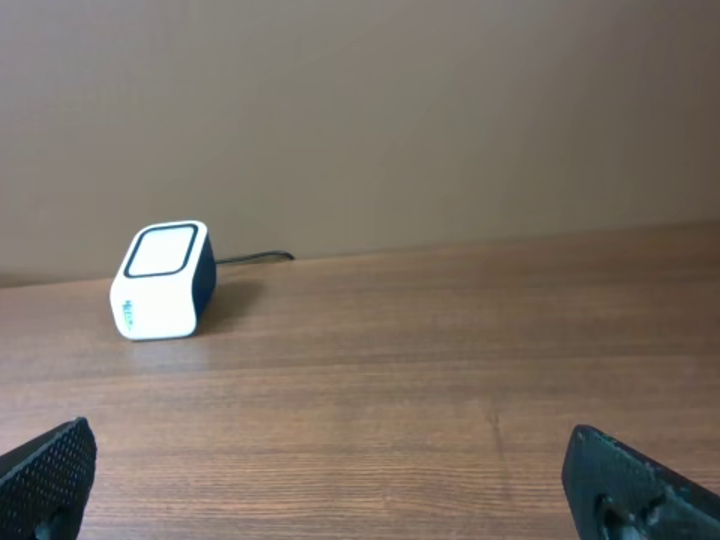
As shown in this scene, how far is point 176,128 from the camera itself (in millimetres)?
575

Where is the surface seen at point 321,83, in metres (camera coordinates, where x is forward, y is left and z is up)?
(0.549, 0.044, 0.212)

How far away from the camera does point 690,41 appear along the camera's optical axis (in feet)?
1.720

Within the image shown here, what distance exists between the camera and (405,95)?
55.4 cm

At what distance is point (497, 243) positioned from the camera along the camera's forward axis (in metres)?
0.625

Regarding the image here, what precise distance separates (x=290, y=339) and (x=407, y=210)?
0.783 ft

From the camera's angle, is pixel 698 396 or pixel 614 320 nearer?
pixel 698 396

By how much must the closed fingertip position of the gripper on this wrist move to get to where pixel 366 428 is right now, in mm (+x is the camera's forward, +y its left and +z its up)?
(263, -11, -81)

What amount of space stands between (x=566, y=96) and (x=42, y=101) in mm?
613

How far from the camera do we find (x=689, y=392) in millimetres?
359

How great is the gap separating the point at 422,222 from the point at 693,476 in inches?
15.38

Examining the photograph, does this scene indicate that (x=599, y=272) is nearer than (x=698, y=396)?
No

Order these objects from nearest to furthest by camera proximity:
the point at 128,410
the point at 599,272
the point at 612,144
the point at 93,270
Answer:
the point at 128,410, the point at 599,272, the point at 612,144, the point at 93,270

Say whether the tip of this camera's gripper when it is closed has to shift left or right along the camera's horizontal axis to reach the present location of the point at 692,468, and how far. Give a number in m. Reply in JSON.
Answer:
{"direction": "right", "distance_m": 0.205}

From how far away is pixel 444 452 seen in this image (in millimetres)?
331

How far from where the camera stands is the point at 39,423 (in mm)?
397

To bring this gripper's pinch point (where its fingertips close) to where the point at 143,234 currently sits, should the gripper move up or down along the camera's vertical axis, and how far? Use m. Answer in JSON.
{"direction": "up", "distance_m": 0.075}

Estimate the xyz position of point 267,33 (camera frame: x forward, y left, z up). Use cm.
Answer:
(52.6, 10.2, 26.0)

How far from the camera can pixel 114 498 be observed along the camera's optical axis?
320mm

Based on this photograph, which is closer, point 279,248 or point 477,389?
point 477,389

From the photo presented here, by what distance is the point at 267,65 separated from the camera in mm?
542

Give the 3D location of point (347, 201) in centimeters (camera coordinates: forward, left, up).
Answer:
(61.2, 1.7, 8.6)

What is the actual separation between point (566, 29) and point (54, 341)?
2.129ft

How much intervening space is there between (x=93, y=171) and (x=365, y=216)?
0.353 metres

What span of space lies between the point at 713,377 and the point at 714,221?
12.87 inches

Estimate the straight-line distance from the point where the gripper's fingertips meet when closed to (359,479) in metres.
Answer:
0.245

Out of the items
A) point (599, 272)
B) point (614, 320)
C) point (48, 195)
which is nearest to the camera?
point (614, 320)
